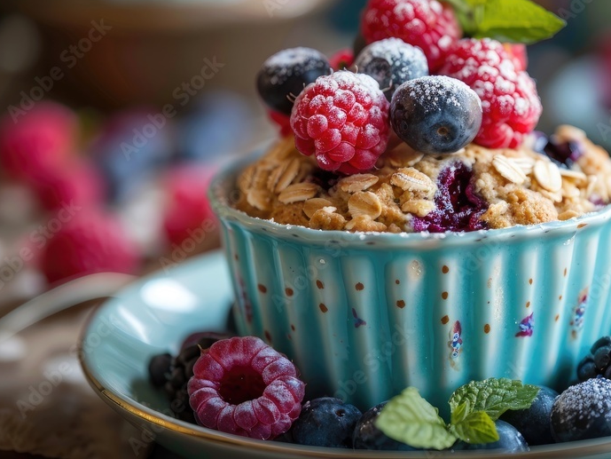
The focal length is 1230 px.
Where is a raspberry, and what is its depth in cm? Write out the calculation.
Position in the image: (246, 389)
Endpoints: (192, 371), (300, 407)
Apparent size = √((300 - 192)² + (407 - 371)²) = 114 px
Actual size ≈ 2.2 cm
Distance = focal length × actual size / apparent size = 1230 × 2.2 / 114 = 23.7 cm
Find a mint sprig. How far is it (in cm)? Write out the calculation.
Position in the image: (464, 414)
Endpoints: (380, 430), (536, 396)
Apparent size = √((536 - 380)² + (430 - 396)²) = 160 px
Actual size ≈ 3.0 cm
Distance = focal length × actual size / apparent size = 1230 × 3.0 / 160 = 23.1 cm
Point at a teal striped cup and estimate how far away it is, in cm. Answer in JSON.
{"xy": [458, 291], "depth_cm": 23.7}
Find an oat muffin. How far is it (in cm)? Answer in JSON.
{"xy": [434, 187], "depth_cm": 24.2}
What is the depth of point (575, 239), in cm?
24.3
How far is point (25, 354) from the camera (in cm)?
30.0
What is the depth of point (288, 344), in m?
0.253
